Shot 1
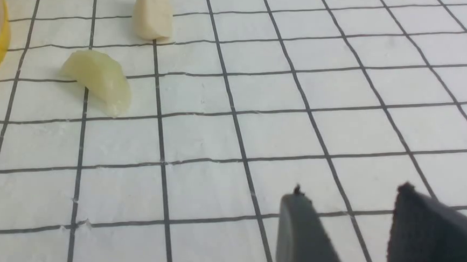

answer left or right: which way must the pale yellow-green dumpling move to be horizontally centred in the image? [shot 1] right
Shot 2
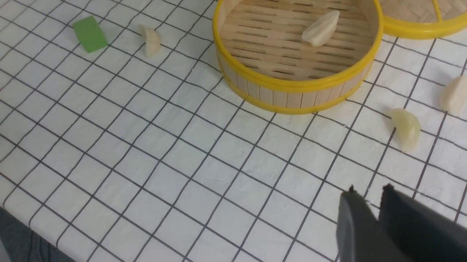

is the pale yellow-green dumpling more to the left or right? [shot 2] right
